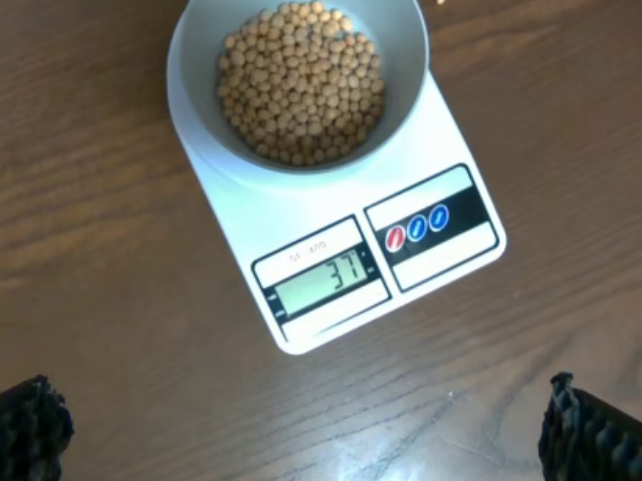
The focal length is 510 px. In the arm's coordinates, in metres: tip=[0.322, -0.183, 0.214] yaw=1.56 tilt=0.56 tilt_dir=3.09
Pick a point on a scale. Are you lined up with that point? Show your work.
Scale: at (343, 224)
Spot straight below the gripper: (297, 330)
Offset right in the picture ≈ 0.026 m
Offset up in the picture ≈ 0.061 m
Picture right, in the arm's axes = (cos(yaw), sin(yaw)) = (cos(1.56), sin(1.56)) = (0.011, 1.000)
Picture up, in the arm's axes = (-sin(yaw), cos(yaw)) = (-1.000, 0.011)
Move = offset right × picture right + offset up × picture up = 0.026 × (0.011, 1.000) + 0.061 × (-1.000, 0.011) = (-0.061, 0.027) m
New position = tip + move = (0.322, -0.183) + (-0.061, 0.027) = (0.261, -0.156) m
Length of the move = √((-0.061)² + 0.027²) = 0.067 m
Lined up (within 0.02 m)? 0.067 ≥ 0.02, so no
